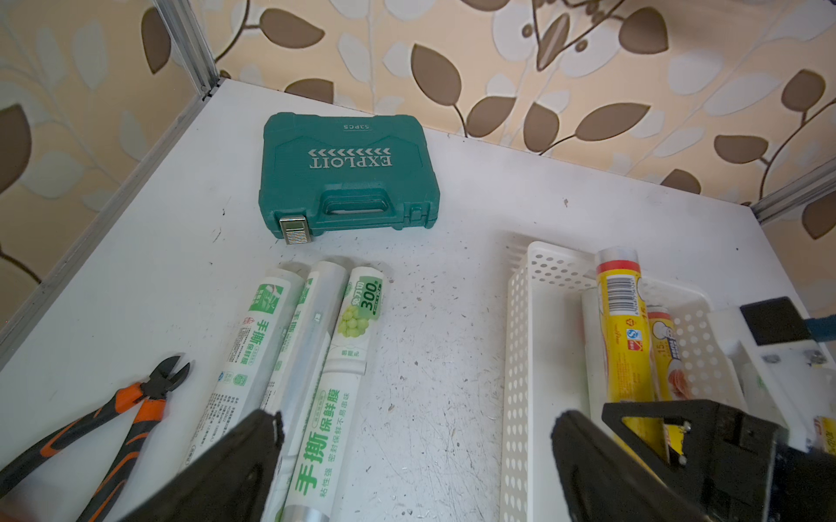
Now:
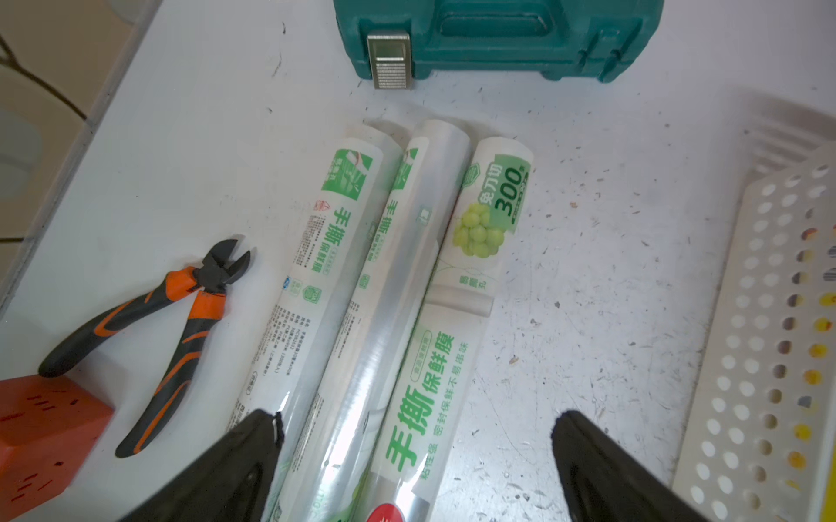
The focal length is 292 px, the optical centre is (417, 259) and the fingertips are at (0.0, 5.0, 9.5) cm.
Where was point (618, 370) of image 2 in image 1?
[460, 400]
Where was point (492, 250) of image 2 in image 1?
[361, 331]
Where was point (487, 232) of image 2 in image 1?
[357, 321]
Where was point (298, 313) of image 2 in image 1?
[229, 394]
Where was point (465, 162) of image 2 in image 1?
[344, 282]
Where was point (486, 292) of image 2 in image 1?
[359, 358]
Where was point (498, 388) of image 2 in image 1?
[382, 430]
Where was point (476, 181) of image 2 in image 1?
[350, 293]
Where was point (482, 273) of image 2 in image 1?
[355, 347]
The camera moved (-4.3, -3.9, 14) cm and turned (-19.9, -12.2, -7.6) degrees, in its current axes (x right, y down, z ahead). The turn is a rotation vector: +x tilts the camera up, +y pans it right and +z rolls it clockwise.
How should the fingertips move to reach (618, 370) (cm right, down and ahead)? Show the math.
In image 1: (460, 400)
Lens distortion: small
Corrected for the turn = (460, 400) rotated by (19.9, 12.2, 7.6) degrees = (507, 301)
Shift in x = 507 - 618 = -111 px
Pixels from centre = 507 - 417 = 90 px
Depth = (focal length · move right - pixels from centre · move ahead) / shift = (292 · (-4.3) - 90 · 14) / (-111) = (-1255.6 - 1260) / (-111) = -2515.6 / (-111) = 22.7 cm
Right of the camera ≈ 15.7 cm
Down from the camera ≈ 8.1 cm
From the fingertips = (right, down, depth) - fingertips = (15.7, 8.1, 22.7) - (0.0, 5.0, 9.5) = (15.7, 3.1, 13.2) cm
Between the fingers? no
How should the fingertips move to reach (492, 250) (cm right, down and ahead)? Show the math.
In image 1: (361, 331)
Lens distortion: small
Corrected for the turn = (361, 331) rotated by (19.9, 12.2, 7.6) degrees = (423, 224)
Shift in x = 423 - 492 = -69 px
Pixels from centre = 423 - 417 = 6 px
Depth = (focal length · move right - pixels from centre · move ahead) / shift = (292 · (-4.3) - 6 · 14) / (-69) = (-1255.6 - 84) / (-69) = -1339.6 / (-69) = 19.4 cm
Right of the camera = (x - centre x) · depth / focal length = (492 - 417) · 19.4 / 292 = 5.0 cm
Down from the camera = (y - centre y) · depth / focal length = (250 - 259) · 19.4 / 292 = -0.6 cm
From the fingertips = (right, down, depth) - fingertips = (5.0, -0.6, 19.4) - (0.0, 5.0, 9.5) = (5.0, -5.6, 9.9) cm
Between the fingers? no
